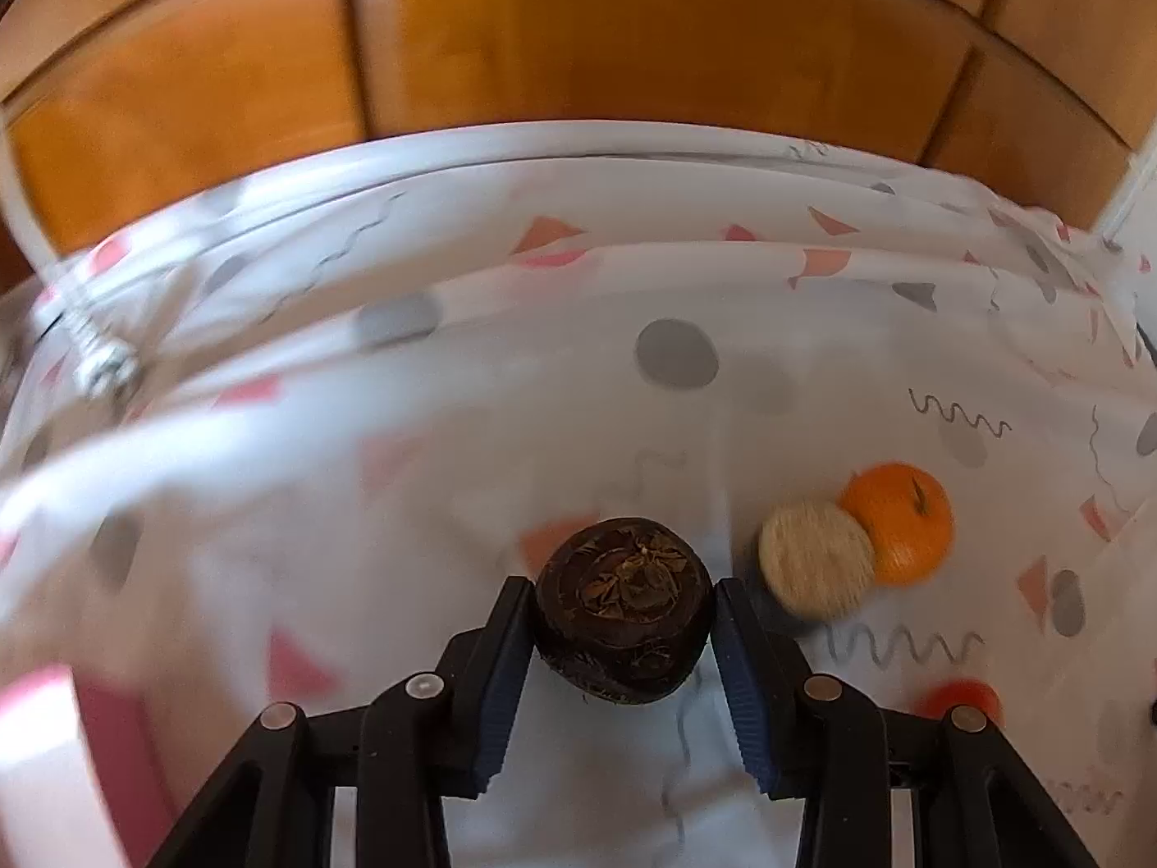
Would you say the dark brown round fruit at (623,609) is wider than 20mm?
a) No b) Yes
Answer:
b) Yes
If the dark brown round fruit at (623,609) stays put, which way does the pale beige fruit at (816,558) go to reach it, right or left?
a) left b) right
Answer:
a) left
